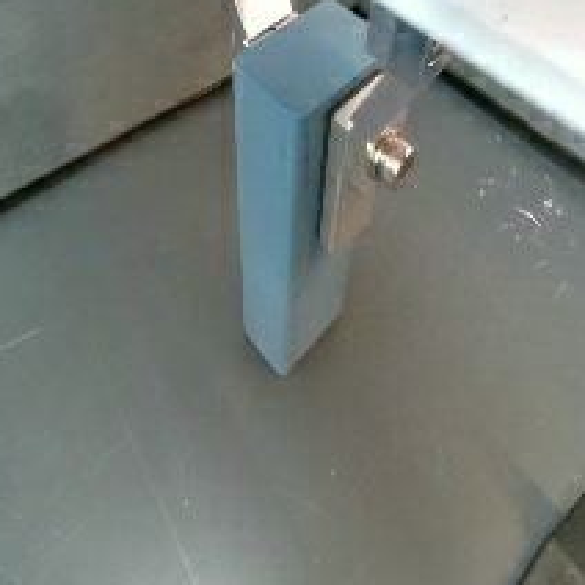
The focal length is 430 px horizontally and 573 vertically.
Query: Give the depth of the spot at pixel (86, 553) relative to the camera. [cm]
Result: 15.1 centimeters
Query: What is the depth value of the spot at pixel (172, 572)? [cm]
Result: 14.9 centimeters
Query: How far away from the viewer does the spot at pixel (86, 481) sit? [cm]
Result: 16.3 centimeters
Query: Give me the depth of the spot at pixel (343, 357). [cm]
Result: 19.0 centimeters
Query: What's the z-distance of the spot at pixel (89, 139) from the camera? [cm]
Result: 24.4 centimeters
Query: Give me the depth of the spot at pixel (470, 456). [cm]
Result: 17.0 centimeters
Query: Distance of the spot at pixel (139, 404) from the lens? [cm]
Result: 17.9 centimeters
